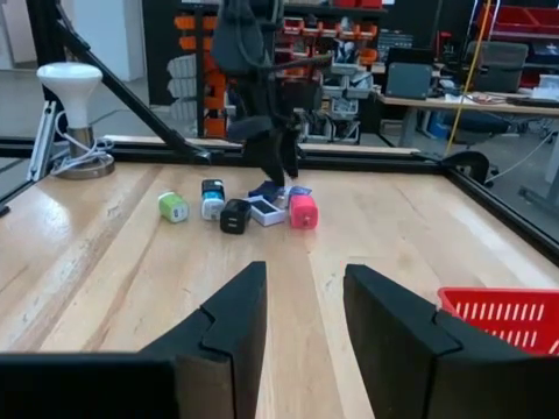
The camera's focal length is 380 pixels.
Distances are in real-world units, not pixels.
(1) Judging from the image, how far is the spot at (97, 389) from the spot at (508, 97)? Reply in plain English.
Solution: Around 3.01m, point to point.
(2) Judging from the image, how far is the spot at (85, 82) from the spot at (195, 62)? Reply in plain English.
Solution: Around 2.19m, point to point.
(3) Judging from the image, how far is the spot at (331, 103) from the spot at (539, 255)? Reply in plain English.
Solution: Around 1.93m, point to point.
